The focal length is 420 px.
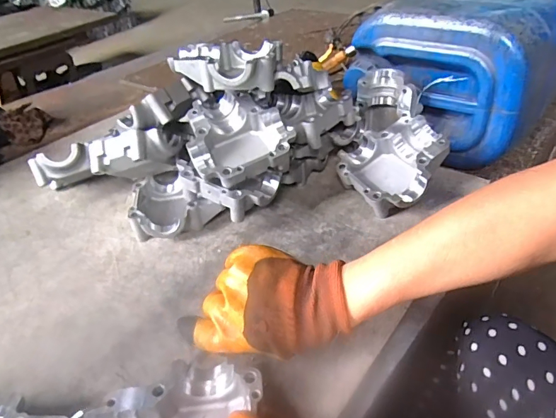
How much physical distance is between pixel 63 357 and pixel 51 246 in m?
0.211

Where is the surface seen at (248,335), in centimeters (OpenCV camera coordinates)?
(-2.5, 10.7, 35.5)

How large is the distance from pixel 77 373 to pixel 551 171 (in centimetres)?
46.8

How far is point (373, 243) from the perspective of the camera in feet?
1.799

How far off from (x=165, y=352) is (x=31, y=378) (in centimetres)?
13.8

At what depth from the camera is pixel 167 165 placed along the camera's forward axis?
2.124 ft

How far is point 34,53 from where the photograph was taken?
76.70 inches

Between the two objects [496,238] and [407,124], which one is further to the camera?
[407,124]

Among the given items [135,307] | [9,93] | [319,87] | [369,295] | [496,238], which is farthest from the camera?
[9,93]

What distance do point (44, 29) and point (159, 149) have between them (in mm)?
1936

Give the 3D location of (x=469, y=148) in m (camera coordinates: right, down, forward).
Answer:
(0.296, -0.093, 0.651)

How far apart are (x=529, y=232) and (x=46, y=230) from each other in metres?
0.633

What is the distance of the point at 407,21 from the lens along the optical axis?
627 mm

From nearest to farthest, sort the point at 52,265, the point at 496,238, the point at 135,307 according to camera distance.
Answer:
the point at 496,238 → the point at 135,307 → the point at 52,265

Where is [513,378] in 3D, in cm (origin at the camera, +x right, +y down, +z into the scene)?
(22.6, 16.2, 40.3)

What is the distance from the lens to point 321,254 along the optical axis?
1.788 ft

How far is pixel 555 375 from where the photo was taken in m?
0.391

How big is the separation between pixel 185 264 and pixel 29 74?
1934mm

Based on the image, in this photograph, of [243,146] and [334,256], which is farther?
[243,146]

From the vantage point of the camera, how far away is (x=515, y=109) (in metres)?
0.596

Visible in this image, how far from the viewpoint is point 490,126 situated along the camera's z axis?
0.620 meters

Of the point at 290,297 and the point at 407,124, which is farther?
the point at 407,124

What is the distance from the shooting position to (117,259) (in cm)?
57.1
